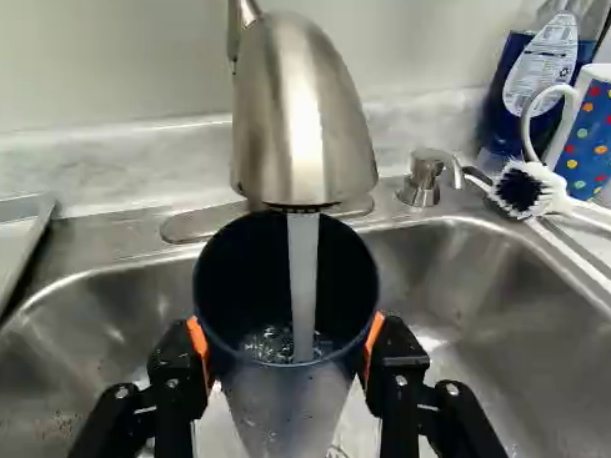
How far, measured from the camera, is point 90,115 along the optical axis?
0.342 metres

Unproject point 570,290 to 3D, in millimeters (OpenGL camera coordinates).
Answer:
(255, -60, -299)

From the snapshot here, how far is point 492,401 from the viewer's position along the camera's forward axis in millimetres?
375

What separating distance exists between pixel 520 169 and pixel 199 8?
38.6cm

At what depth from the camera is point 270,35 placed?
112 millimetres

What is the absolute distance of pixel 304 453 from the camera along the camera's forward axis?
0.458 ft

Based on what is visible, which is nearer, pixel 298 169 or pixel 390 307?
pixel 298 169

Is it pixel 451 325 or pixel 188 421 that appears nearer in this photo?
pixel 188 421

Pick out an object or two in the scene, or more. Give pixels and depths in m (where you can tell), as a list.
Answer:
- stainless steel sink (499, 313): 0.373 m
- small metal soap pump (422, 177): 0.376 m
- dark navy cup (285, 253)
- curved brushed-metal faucet (304, 115): 0.098 m

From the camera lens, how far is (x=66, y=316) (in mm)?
279

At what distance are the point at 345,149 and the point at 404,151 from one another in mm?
384

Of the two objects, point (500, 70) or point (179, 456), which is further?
point (500, 70)

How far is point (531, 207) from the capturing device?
0.342 m

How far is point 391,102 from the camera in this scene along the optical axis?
0.415 m

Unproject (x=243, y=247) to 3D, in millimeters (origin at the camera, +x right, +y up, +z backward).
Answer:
(-31, -9, -144)

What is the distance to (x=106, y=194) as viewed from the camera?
1.208ft

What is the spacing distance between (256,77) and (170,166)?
1.025ft

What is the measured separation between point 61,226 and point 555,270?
1.814 feet
